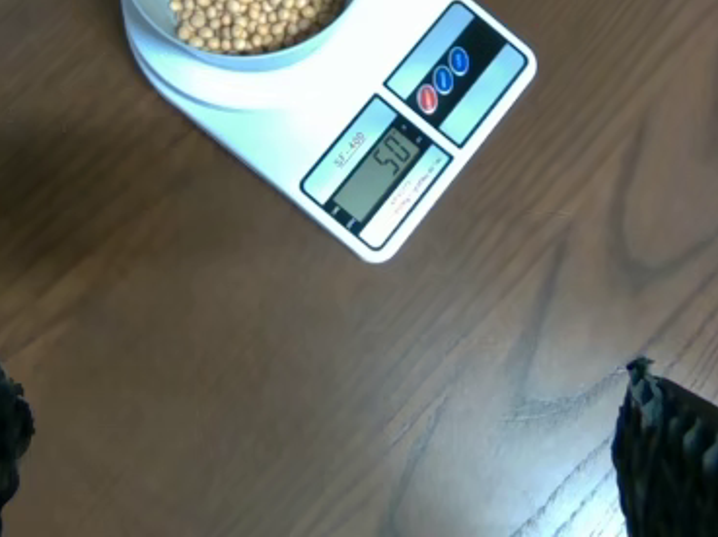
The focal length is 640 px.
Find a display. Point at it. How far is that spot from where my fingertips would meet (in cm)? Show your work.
Where the fingertips would meet: at (318, 410), depth ≈ 9.5 cm
Display: at (392, 156), depth ≈ 34.3 cm
Forward = object depth - fingertip depth = 34.3 - 9.5 = 24.8 cm
Right of the fingertips ≈ 3.7 cm
Down from the fingertips ≈ -5.0 cm
Total distance = sqrt(forward^2 + right^2 + down^2) = sqrt(24.8^2 + 3.7^2 + (-5.0)^2) = 25.6 cm
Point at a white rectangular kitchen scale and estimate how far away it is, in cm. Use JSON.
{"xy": [357, 127], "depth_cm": 34.1}
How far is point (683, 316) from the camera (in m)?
0.34
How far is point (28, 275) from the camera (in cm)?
34.5
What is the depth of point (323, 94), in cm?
34.3
